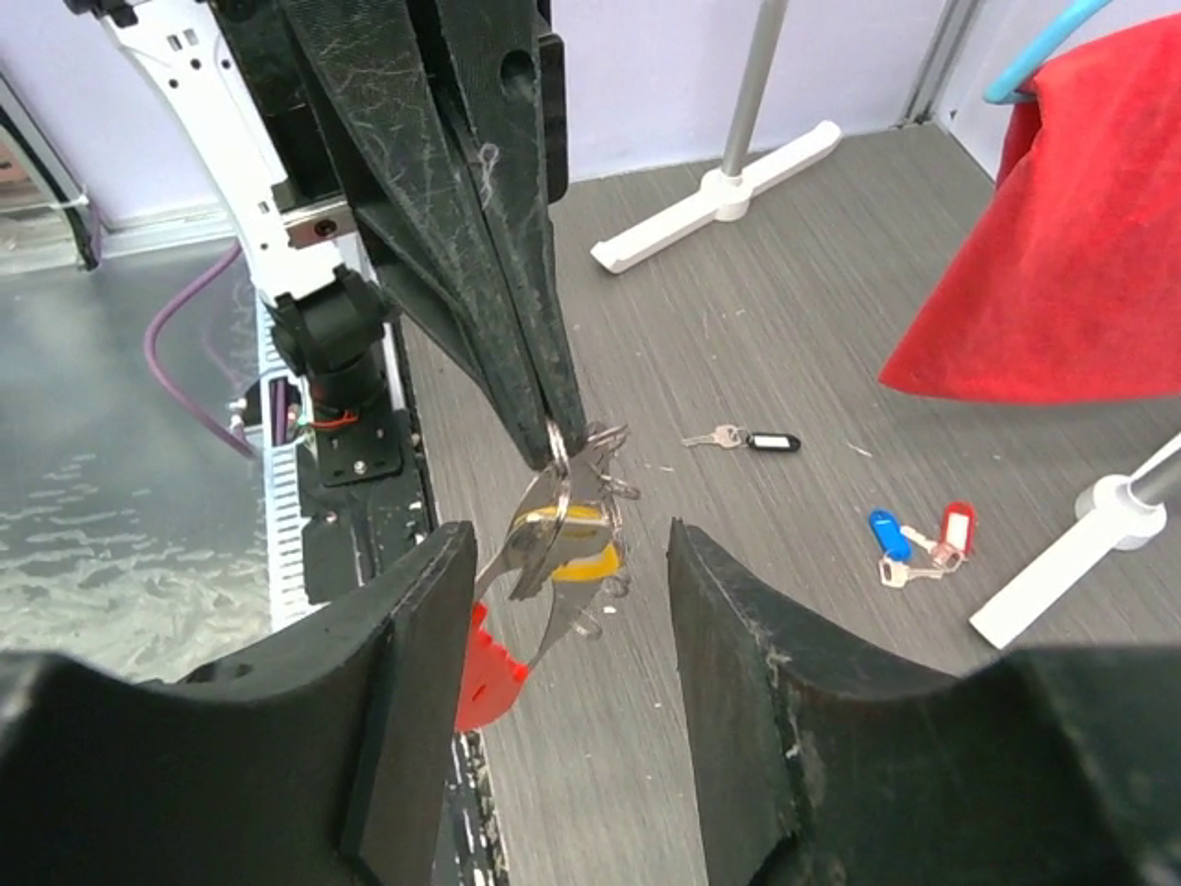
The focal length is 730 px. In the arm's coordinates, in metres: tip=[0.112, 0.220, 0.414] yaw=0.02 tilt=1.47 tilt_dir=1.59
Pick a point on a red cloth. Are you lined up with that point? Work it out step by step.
Red cloth: pixel (1056, 305)
Spot straight below the gripper: (564, 819)
Offset right in the picture ≈ 0.300 m
Offset up in the picture ≈ 0.259 m
Picture right, in the arm's axes = (cos(yaw), sin(yaw)) = (cos(0.02), sin(0.02)) = (1.000, 0.020)
Picture up, in the arm's axes = (-sin(yaw), cos(yaw)) = (-0.020, 1.000)
Move = offset right · picture right + offset up · picture up = 0.300 · (1.000, 0.020) + 0.259 · (-0.020, 1.000) = (0.295, 0.265) m
Goal = tip + move = (0.112, 0.220) + (0.295, 0.265) = (0.407, 0.485) m
Distance to move = √(0.295² + 0.265²) = 0.397 m
Lined up (within 0.02 m)? 0.397 ≥ 0.02, so no
